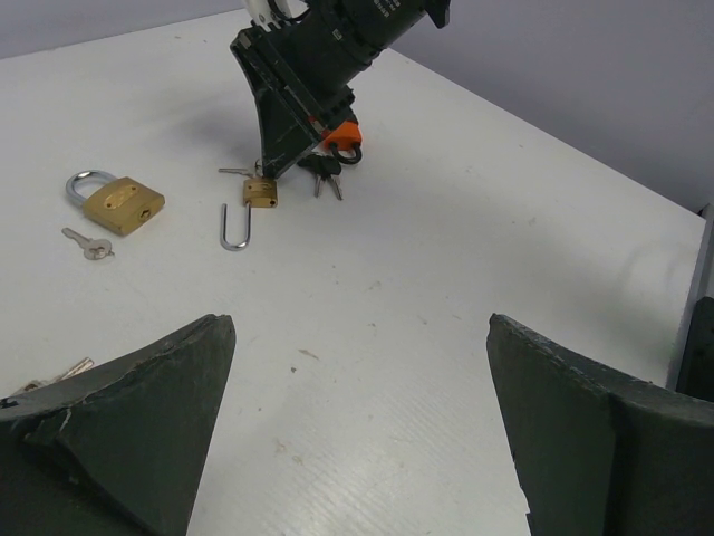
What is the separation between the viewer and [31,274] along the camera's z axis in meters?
0.31

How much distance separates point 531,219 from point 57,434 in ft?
1.54

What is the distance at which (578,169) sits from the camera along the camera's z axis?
0.56m

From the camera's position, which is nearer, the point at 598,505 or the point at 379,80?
the point at 598,505

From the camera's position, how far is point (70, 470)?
0.225ft

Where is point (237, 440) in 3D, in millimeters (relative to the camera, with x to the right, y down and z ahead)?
(-73, 102, 264)

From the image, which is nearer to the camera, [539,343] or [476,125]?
[539,343]

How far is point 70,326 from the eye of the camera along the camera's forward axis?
28.8 centimetres

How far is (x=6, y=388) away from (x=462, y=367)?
296 millimetres

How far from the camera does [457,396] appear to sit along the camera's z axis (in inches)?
12.34

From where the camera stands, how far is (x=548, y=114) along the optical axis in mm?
626

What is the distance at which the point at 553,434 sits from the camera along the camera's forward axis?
97 mm

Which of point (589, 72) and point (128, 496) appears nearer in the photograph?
point (128, 496)

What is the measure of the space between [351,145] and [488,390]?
0.28 m

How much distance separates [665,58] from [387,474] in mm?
577

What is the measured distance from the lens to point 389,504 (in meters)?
0.26

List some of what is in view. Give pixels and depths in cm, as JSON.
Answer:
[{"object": "padlock", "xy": [261, 193], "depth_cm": 39.0}]

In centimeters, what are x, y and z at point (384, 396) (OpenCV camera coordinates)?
(1.8, 8.6, 30.2)
